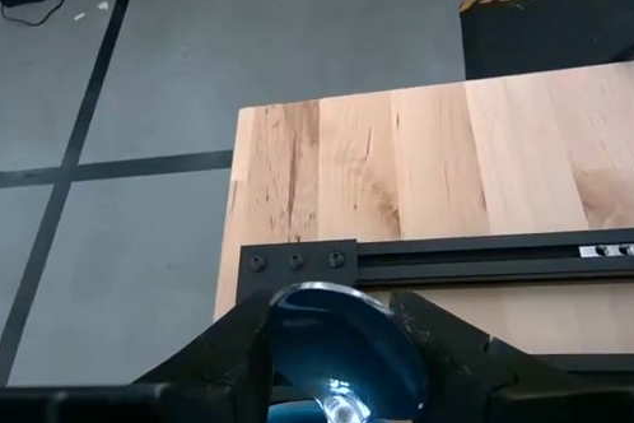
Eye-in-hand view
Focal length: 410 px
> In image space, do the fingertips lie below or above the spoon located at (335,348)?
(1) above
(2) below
(1)
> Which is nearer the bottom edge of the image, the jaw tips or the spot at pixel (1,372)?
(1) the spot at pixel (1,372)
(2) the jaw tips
(1)
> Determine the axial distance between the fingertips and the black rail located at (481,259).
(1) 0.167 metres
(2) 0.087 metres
(2)
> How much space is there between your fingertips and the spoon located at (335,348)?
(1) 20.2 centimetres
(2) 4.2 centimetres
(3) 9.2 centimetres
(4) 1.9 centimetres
(4)
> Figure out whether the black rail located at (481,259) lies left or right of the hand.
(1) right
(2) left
(1)
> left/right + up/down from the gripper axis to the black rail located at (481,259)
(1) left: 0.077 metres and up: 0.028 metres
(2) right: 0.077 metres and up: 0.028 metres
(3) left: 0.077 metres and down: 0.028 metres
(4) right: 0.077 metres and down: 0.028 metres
(4)
